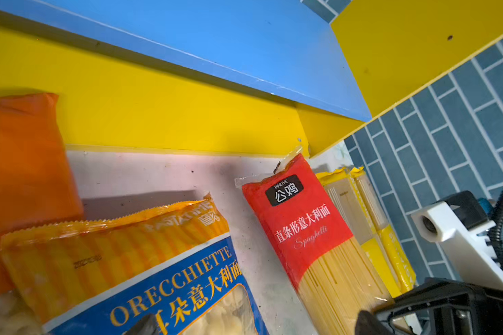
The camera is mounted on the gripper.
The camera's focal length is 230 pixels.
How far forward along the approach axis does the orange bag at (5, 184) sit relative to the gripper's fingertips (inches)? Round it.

Around 3 inches.

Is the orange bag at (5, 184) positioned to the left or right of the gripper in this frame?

Left.

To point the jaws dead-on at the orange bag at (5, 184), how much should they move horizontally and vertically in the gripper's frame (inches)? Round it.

6 inches to the left / 1 inch up.

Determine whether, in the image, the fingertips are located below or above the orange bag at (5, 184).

The fingertips appear below the orange bag at (5, 184) in the image.

